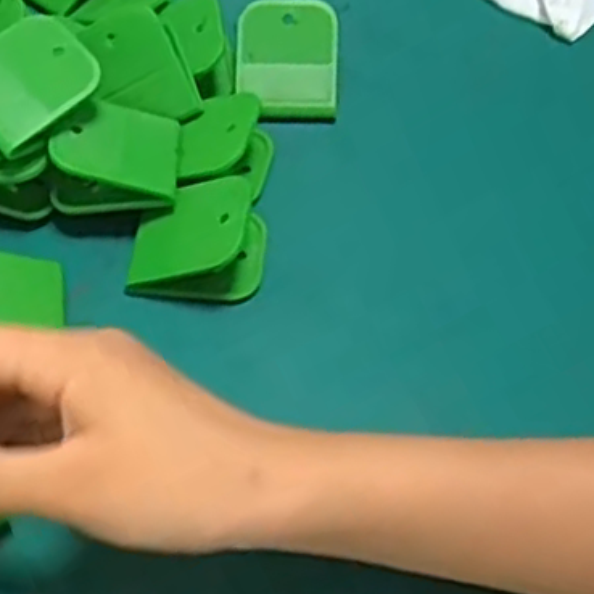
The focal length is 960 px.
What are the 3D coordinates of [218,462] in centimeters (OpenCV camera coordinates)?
(-2.4, 4.9, 28.1)

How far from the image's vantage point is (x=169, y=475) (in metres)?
0.278

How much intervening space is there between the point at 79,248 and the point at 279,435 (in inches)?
6.43

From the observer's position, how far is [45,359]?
0.946 ft

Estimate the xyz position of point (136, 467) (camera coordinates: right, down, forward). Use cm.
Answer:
(-4.7, 5.0, 27.7)

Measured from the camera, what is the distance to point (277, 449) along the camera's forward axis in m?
0.288

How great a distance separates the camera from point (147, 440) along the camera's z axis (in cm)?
27.9

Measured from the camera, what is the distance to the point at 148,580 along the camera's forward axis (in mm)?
332

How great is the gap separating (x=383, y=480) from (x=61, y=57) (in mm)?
222

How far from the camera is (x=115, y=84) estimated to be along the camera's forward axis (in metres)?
0.432

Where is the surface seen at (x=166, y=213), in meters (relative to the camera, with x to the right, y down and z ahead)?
(-0.056, -0.035, 0.406)

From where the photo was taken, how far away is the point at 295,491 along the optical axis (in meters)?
0.282

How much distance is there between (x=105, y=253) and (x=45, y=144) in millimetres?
54

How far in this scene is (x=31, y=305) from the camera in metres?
0.381

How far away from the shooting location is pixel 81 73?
0.390 m
